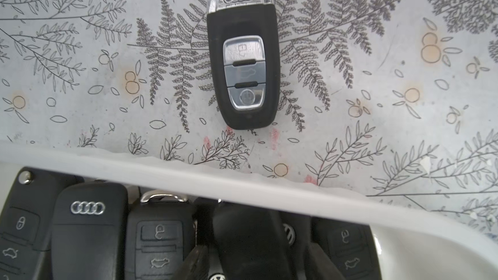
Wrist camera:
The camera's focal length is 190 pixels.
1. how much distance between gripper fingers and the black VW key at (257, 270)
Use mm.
11 mm
